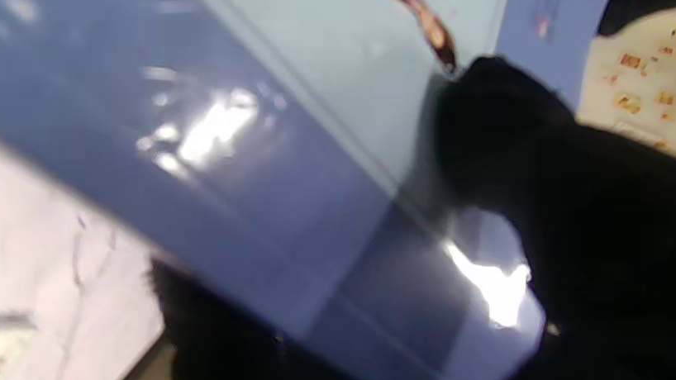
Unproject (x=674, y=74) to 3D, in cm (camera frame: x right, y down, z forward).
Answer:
(35.4, -12.1, 45.6)

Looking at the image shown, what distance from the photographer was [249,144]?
0.078 meters

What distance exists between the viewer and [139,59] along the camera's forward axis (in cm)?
6.9

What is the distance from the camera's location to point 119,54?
6.8cm

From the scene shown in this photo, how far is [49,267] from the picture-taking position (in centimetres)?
28.5

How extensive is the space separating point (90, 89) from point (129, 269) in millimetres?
332

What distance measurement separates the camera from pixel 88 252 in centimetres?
30.8

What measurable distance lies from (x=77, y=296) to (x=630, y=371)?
13.80 inches

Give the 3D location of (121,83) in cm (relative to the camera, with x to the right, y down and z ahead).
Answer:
(-3.1, -1.5, 6.8)

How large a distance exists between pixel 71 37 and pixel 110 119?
1.2cm

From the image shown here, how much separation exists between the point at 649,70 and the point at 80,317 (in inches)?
22.90

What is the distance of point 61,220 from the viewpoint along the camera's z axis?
27.5 centimetres

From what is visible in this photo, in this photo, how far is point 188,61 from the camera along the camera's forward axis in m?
0.073

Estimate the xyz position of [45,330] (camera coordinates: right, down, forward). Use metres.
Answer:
(-0.196, 0.095, 0.308)

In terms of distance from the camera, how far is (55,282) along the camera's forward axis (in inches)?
11.62

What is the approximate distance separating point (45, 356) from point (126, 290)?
7.0cm

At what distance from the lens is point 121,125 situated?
0.068 meters
